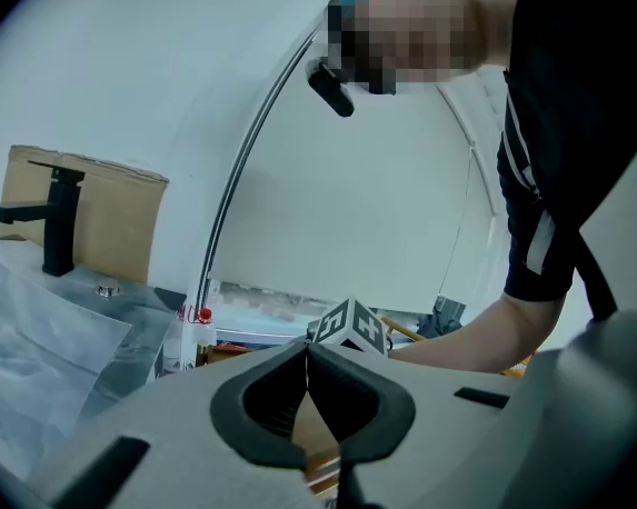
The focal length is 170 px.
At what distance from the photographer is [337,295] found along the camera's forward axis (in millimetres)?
757

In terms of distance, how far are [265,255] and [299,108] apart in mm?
561

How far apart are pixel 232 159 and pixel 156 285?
40.6cm

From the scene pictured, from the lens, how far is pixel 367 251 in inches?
31.27

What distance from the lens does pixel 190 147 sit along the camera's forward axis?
23.4 centimetres

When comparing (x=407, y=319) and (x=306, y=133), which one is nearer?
(x=306, y=133)

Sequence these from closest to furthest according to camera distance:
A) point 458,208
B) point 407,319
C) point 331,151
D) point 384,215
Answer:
point 331,151, point 384,215, point 458,208, point 407,319

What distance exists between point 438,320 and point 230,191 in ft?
6.66

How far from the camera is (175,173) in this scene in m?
0.23

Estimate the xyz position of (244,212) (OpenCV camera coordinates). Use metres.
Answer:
(-0.238, -0.137, 0.505)

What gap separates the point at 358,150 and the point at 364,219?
305 millimetres

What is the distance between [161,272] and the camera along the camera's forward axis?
252 millimetres

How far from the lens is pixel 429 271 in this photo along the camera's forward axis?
1174 mm

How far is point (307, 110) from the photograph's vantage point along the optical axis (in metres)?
0.53

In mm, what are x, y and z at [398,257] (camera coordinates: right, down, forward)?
(459, 14, 925)

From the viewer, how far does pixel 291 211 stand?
0.58 m

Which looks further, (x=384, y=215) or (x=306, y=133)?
(x=384, y=215)

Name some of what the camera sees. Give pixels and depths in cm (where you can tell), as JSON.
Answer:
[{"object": "marker cube", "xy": [350, 326], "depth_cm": 15.2}, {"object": "bare forearm", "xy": [471, 332]}]
